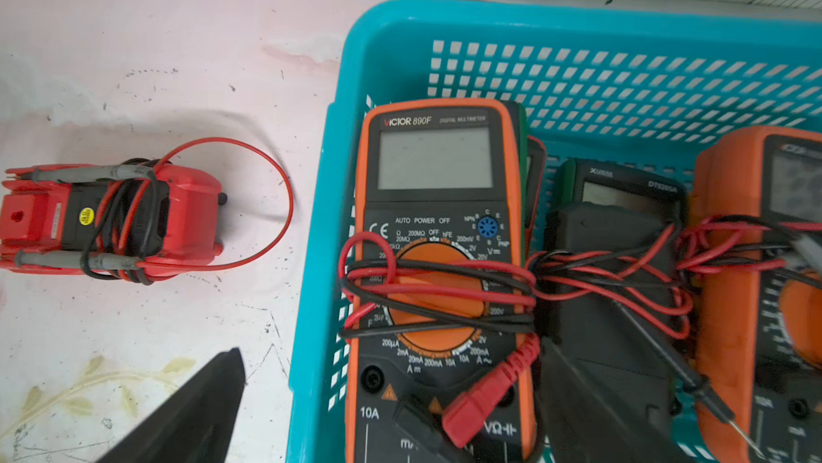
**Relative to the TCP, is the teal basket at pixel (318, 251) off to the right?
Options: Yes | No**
No

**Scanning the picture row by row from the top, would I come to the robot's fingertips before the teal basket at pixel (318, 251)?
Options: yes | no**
no

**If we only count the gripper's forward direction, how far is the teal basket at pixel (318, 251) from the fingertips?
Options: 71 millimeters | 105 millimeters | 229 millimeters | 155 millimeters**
71 millimeters

